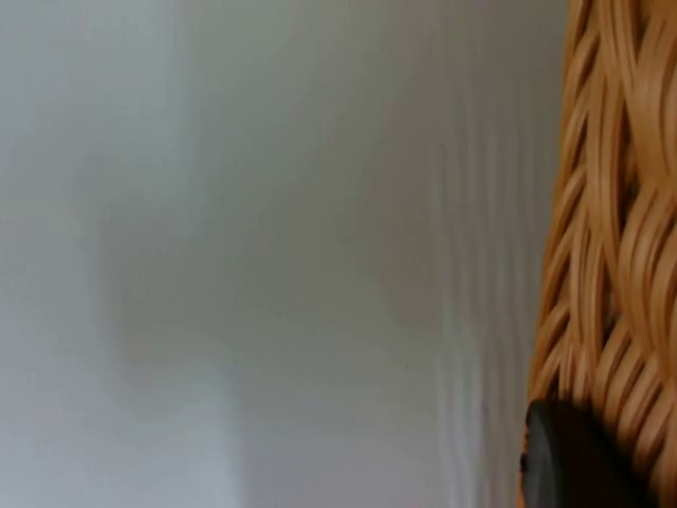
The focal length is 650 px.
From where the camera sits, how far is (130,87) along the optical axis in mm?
126

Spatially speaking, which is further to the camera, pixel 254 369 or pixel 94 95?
pixel 254 369

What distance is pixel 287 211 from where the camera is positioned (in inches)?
5.61

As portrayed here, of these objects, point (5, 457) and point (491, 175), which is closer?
point (5, 457)

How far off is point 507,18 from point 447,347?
0.078 metres

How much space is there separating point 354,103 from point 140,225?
5.3cm

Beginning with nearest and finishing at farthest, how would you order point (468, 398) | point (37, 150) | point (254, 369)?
point (37, 150), point (254, 369), point (468, 398)

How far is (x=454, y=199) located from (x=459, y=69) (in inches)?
1.16

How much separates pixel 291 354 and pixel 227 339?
0.050ft

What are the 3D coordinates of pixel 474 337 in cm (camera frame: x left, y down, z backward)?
(-3.3, 1.8, -16.1)

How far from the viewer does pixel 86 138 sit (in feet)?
0.409

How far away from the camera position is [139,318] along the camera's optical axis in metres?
0.133

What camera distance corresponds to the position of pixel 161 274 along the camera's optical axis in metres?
0.134

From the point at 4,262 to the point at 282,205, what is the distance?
0.055 m

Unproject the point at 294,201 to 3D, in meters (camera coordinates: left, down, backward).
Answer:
(0.011, -0.014, -0.143)

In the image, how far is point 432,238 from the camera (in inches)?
6.09

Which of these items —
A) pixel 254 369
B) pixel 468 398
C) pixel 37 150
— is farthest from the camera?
pixel 468 398

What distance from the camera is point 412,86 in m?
0.147

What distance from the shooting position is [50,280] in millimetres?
126

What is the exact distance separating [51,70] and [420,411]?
11.1cm

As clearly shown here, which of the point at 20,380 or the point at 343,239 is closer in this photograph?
the point at 20,380

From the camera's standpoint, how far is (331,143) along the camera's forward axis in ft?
0.473

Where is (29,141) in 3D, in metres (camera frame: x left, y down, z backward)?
(0.058, -0.023, -0.121)
